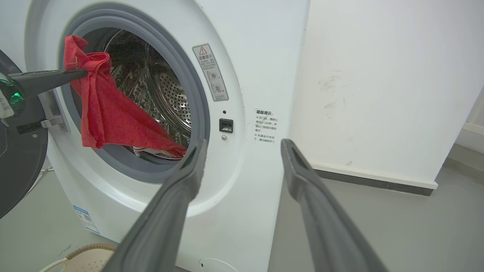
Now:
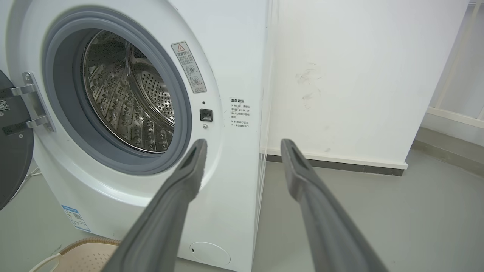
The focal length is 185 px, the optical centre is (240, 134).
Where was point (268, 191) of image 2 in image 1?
[283, 204]
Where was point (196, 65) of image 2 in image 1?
[218, 70]
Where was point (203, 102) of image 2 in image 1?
[224, 112]
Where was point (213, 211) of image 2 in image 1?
[227, 229]
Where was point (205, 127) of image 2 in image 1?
[224, 138]
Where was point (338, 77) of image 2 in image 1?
[365, 85]
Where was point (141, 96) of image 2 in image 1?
[158, 98]
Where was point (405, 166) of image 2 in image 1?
[435, 185]
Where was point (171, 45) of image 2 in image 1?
[193, 48]
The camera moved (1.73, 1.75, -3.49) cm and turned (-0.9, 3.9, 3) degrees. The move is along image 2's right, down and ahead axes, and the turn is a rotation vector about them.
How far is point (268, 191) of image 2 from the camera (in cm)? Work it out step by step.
Same point in image 1: (283, 204)
Lens distortion: small
Without the rotation = (283, 204) rotated by (0.9, -3.9, -3) degrees = (273, 198)
Disparity in y = 198 - 191 = 7 px, too small to triangulate
Depth by eye ≈ 82.5 cm
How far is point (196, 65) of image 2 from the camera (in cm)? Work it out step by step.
Same point in image 1: (218, 70)
Lens distortion: small
Without the rotation = (218, 70) rotated by (0.9, -3.9, -3) degrees = (201, 68)
Disparity in x = 201 - 196 = 5 px, too small to triangulate
Depth by eye ≈ 29.5 cm
